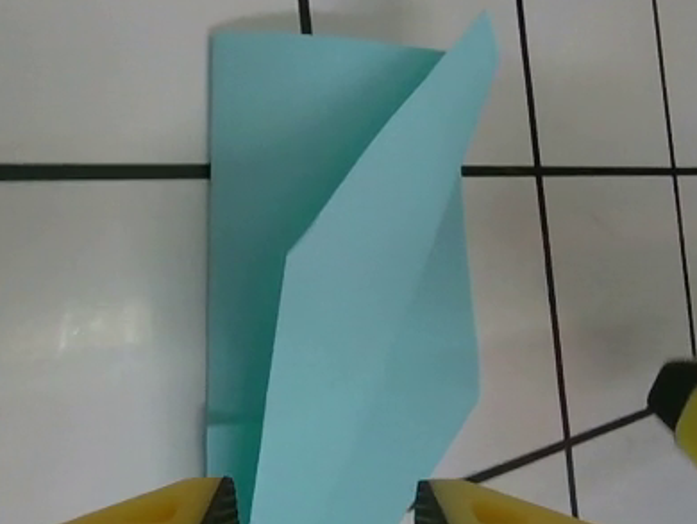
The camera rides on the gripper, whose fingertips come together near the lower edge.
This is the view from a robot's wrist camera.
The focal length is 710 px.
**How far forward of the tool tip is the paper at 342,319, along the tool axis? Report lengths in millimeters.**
I'd say 74 mm.

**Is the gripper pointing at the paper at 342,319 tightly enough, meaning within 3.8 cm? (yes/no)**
Yes

